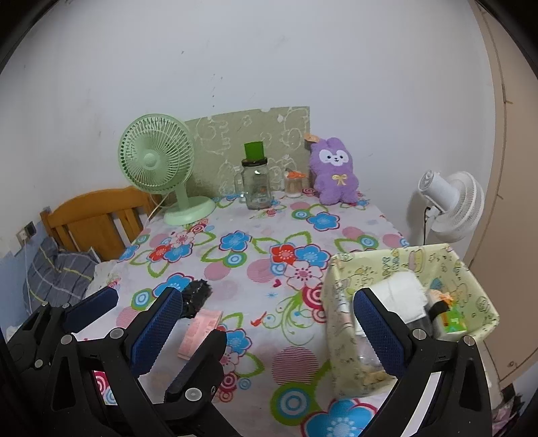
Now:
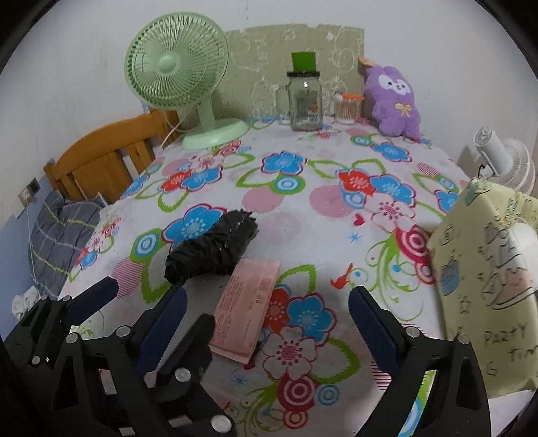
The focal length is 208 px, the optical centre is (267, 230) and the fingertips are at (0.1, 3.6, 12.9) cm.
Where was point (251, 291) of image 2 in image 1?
[204, 326]
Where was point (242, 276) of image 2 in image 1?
[200, 318]
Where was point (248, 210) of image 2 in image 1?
[206, 279]
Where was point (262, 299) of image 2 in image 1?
[209, 330]
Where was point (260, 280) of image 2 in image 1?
[209, 321]
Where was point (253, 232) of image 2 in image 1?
[208, 293]
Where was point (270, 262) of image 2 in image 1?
[216, 311]
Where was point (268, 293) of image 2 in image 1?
[213, 327]
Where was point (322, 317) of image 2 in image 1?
[243, 341]
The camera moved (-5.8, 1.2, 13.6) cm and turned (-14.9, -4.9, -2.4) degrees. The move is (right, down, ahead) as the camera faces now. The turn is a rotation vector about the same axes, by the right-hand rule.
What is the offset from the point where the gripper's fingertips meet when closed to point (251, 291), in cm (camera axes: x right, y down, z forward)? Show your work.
Same point in image 1: (204, 326)
Lens distortion: too large to triangulate
Depth by eye: about 16.4 cm
Right of the camera: about -1.3 cm
Down from the camera: about 5.0 cm
From the fingertips = (right, down, depth) - fingertips = (-1.3, 5.0, 16.4) - (0.1, 3.6, 12.9) = (-1.4, 1.4, 3.5) cm
Would the fingertips close on that exact spot? no
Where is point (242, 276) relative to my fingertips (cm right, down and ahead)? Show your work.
Same point in image 1: (200, 318)
Lens distortion: too large to triangulate
Depth by eye: about 17.6 cm
Right of the camera = (x - centre x) * depth / focal length = (242 - 267) * 17.6 / 208 = -2.1 cm
Down from the camera = (y - centre y) * depth / focal length = (276 - 230) * 17.6 / 208 = 3.9 cm
From the fingertips = (right, down, depth) - fingertips = (-2.1, 3.9, 17.6) - (0.1, 3.6, 12.9) = (-2.2, 0.3, 4.7) cm
Would the fingertips close on that exact spot? no
